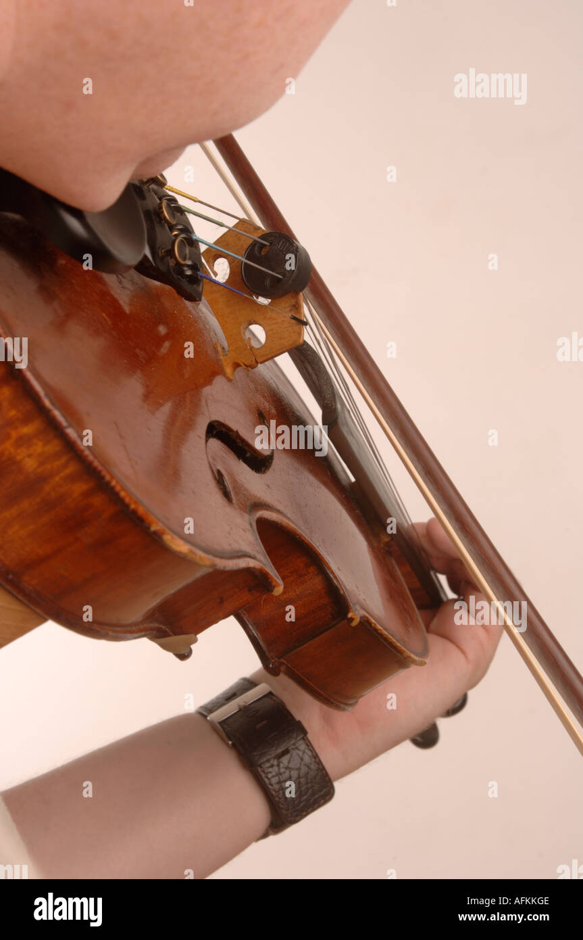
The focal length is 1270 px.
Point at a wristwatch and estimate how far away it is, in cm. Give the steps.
Position in the image: (270, 750)
Edges: (229, 686), (312, 810)
Span in the image = sqrt((312 - 229)^2 + (810 - 686)^2) = 149 px
Physical span: about 5.2 cm
Distance = focal length * physical span / span in the image = 1270 * 5.2 / 149 = 44.3 cm
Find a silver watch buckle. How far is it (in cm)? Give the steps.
Position in the image: (236, 707)
Edges: (213, 725), (267, 684)
Span in the image = sqrt((267 - 213)^2 + (725 - 684)^2) = 68 px
Physical span: about 2.4 cm
Distance = focal length * physical span / span in the image = 1270 * 2.4 / 68 = 44.8 cm
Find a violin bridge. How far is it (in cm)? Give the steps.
Position in the image: (248, 308)
Edges: (223, 236), (265, 360)
Span in the image = sqrt((265 - 223)^2 + (360 - 236)^2) = 131 px
Physical span: about 4.3 cm
Distance = focal length * physical span / span in the image = 1270 * 4.3 / 131 = 41.7 cm
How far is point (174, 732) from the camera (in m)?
0.447
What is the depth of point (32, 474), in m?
0.308
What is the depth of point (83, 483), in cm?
30.7
